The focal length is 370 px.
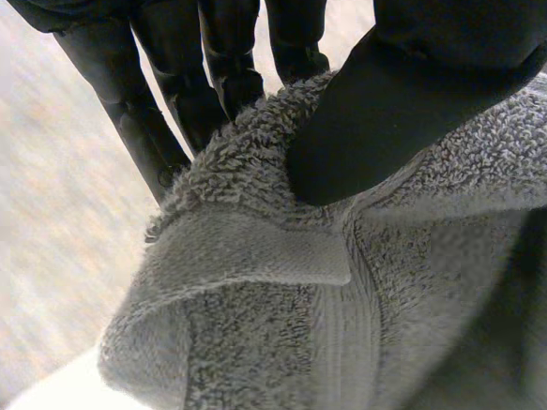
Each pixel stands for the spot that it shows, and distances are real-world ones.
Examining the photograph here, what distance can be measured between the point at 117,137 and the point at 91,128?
44 mm

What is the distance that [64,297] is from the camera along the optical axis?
64.7 centimetres

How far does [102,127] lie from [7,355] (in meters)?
0.423

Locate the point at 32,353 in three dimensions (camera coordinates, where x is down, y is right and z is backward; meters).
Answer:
(0.259, -0.420, -0.638)

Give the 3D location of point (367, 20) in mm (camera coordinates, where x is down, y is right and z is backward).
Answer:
(-397, 201, -791)

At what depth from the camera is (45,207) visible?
0.628 metres

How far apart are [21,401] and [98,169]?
408mm

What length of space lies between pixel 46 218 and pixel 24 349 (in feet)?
0.762

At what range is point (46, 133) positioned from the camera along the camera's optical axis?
62.0 centimetres

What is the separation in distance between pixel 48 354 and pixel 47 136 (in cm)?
37.9

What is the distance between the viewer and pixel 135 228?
675 mm

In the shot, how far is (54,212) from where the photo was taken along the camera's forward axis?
63.2cm

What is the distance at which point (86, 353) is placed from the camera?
664mm

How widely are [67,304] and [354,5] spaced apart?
2.658 feet

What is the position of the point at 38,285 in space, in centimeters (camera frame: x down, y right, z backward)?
(13.9, -40.3, -63.4)

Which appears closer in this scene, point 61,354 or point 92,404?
point 92,404

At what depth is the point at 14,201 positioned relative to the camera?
0.613 metres

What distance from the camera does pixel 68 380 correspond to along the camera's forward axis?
59.9cm

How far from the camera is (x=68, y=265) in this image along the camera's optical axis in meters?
0.645

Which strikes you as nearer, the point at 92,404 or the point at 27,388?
the point at 92,404
